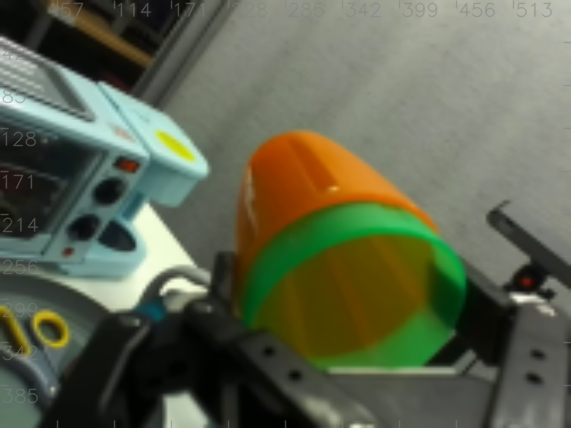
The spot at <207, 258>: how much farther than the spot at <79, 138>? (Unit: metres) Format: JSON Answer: {"estimate_m": 0.815}
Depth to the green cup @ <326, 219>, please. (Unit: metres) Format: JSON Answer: {"estimate_m": 0.132}
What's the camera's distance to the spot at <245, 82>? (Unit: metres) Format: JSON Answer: {"estimate_m": 1.192}
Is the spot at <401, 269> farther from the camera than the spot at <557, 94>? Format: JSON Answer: {"estimate": false}
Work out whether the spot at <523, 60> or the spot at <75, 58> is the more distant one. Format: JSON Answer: {"estimate": "spot at <75, 58>"}
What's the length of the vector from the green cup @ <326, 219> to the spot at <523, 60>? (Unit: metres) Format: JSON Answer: {"estimate_m": 0.936}
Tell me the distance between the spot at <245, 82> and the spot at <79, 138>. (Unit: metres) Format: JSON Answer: {"estimate_m": 0.845}
